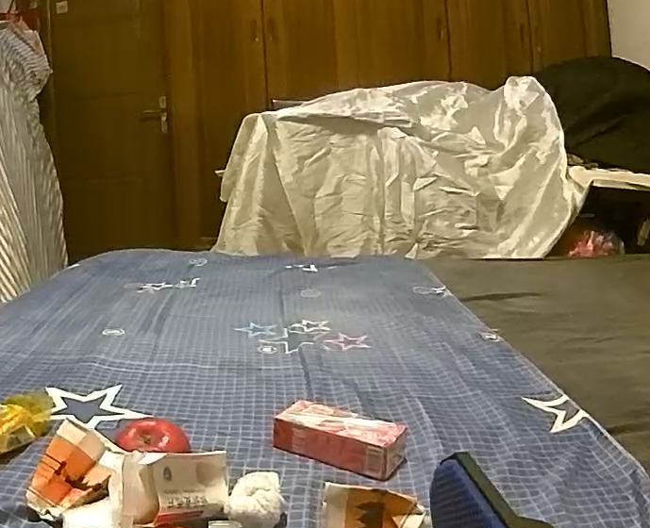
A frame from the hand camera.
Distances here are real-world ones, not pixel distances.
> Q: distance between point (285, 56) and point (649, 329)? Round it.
Roughly 170 centimetres
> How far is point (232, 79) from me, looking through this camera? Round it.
Roughly 218 centimetres
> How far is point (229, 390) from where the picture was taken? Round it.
Roughly 70 centimetres
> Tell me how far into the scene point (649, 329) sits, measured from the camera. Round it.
Roughly 94 centimetres
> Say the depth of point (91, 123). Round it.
Roughly 266 centimetres
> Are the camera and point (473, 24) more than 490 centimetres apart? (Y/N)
N
